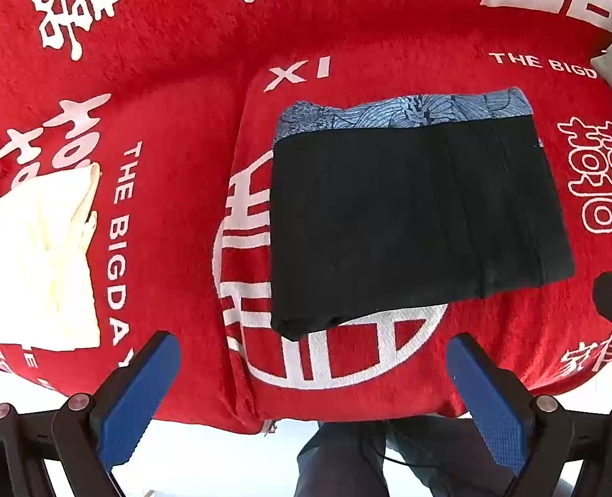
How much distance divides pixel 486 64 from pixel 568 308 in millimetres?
352

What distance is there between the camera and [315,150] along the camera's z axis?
10.86 inches

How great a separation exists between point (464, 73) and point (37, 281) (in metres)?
0.715

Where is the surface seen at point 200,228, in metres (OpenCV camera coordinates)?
(-0.132, -0.024, 0.386)

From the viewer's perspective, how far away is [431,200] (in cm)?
25.6

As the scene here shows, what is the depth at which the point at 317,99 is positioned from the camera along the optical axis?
0.396 m

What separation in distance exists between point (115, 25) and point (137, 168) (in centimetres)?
23.8

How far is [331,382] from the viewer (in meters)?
0.318

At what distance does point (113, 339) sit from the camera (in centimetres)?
35.4

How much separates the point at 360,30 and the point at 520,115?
27.8cm

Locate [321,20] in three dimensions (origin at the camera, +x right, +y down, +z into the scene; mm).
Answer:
(20, -325, 374)

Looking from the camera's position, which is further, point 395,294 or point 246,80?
point 246,80

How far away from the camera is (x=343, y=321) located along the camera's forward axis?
0.302 meters

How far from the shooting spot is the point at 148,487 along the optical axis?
75.8 centimetres

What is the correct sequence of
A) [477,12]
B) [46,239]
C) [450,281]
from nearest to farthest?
[450,281] → [477,12] → [46,239]

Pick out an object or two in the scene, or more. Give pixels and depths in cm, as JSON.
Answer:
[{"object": "sofa", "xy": [184, 105], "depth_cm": 44.6}, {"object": "folded pants", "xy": [413, 209], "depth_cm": 25.8}]

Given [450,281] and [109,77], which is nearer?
[450,281]

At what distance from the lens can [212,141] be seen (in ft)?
1.400
